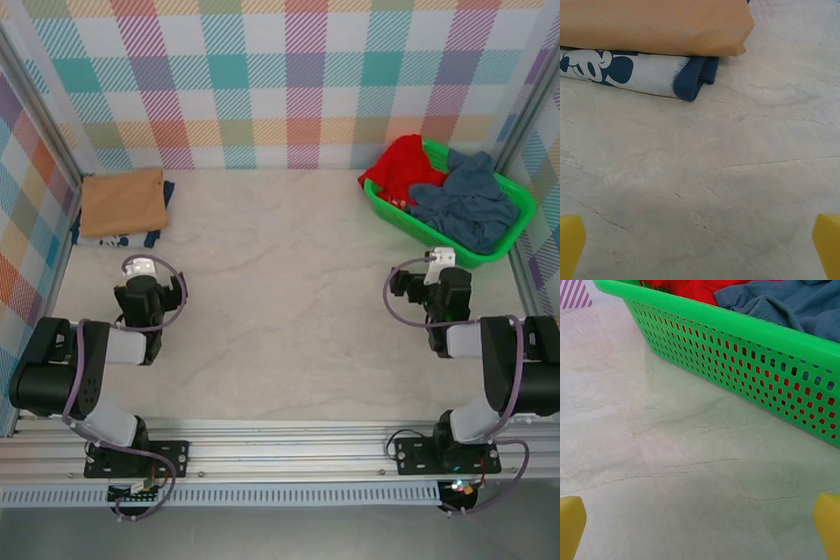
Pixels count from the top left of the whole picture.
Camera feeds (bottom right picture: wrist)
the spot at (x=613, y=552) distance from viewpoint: 0.15 metres.
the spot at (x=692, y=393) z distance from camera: 0.23 metres.
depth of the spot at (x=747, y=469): 0.18 metres.
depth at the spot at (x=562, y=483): 0.18 metres.
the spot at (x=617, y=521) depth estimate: 0.16 metres.
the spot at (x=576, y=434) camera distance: 0.21 metres.
